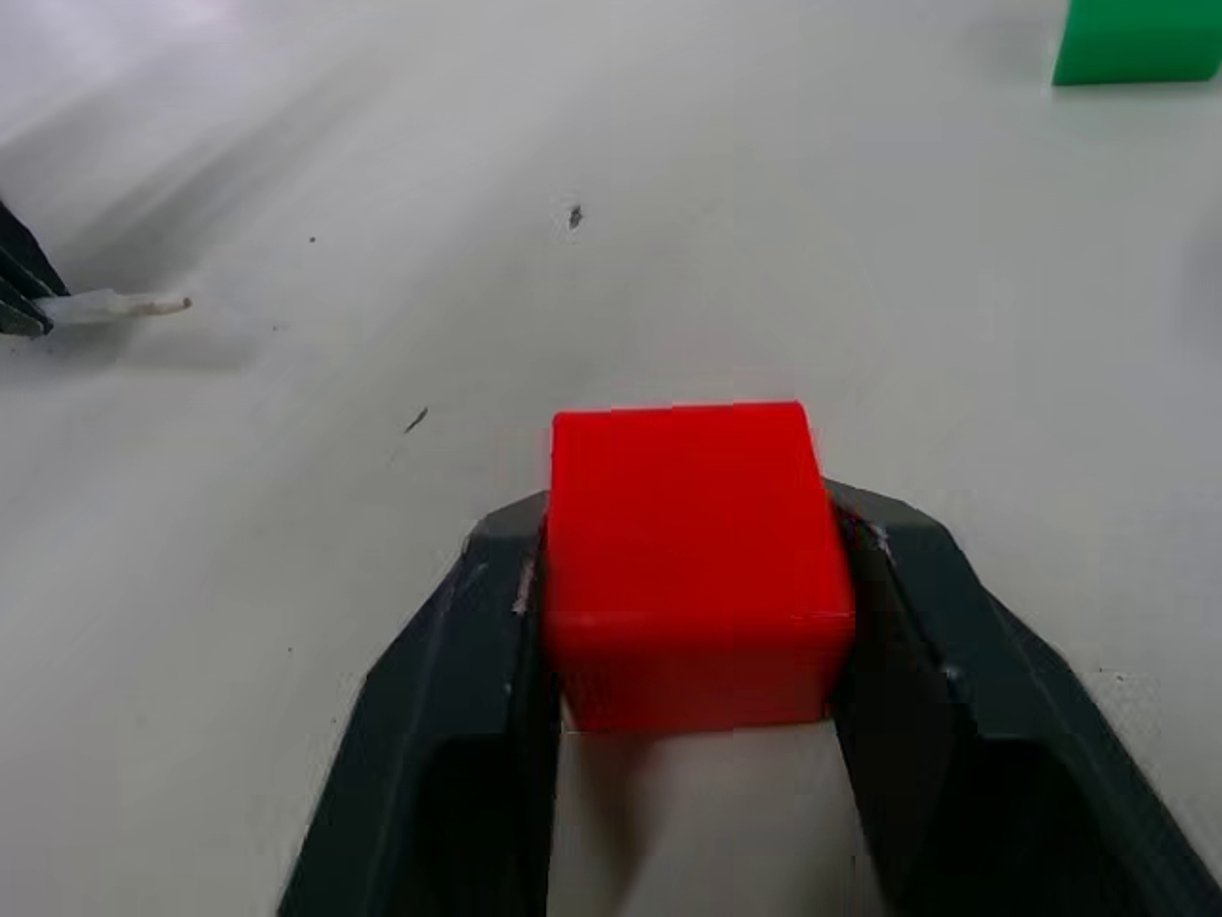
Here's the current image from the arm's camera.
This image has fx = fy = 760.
Jaw opening for the red block at [697, 616]?
My estimate is 3.0 cm.

When you look at this photo, can you tell me which of the two, the red block at [697, 616] or the green block at [1117, 39], is positioned farther away from the camera that took it?
The green block lies farther out.

